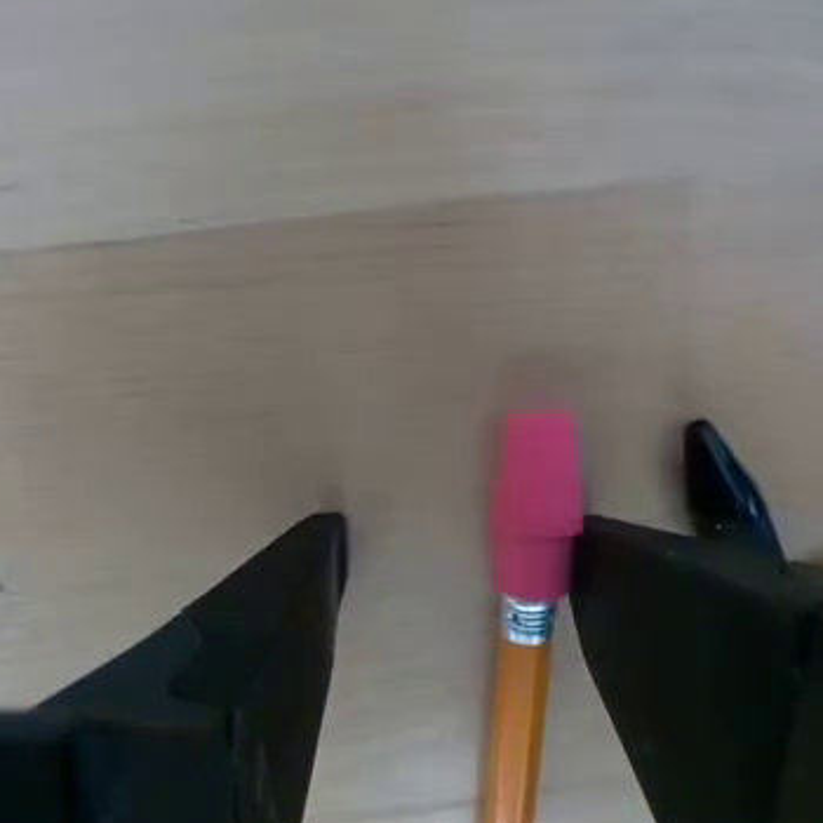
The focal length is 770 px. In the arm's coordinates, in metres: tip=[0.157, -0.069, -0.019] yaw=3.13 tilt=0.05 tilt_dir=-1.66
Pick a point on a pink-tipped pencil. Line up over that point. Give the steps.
Pink-tipped pencil: at (530, 626)
Spot straight below the gripper: (463, 541)
Offset right in the picture ~ 0.008 m
Offset up in the picture ~ -0.010 m
Picture right, in the arm's axes = (cos(yaw), sin(yaw)) = (cos(3.13), sin(3.13)) = (-1.000, 0.012)
Picture up, in the arm's axes = (-sin(yaw), cos(yaw)) = (-0.012, -1.000)
Move = offset right * picture right + offset up * picture up = 0.008 * (-1.000, 0.012) + (-0.010) * (-0.012, -1.000) = (-0.008, 0.010) m
New position = tip + move = (0.157, -0.069) + (-0.008, 0.010) = (0.149, -0.059) m
Length of the move = sqrt((-0.008)**2 + 0.010**2) = 0.013 m
Lined up before moving (within 0.02 m)? 0.013 < 0.02, so yes
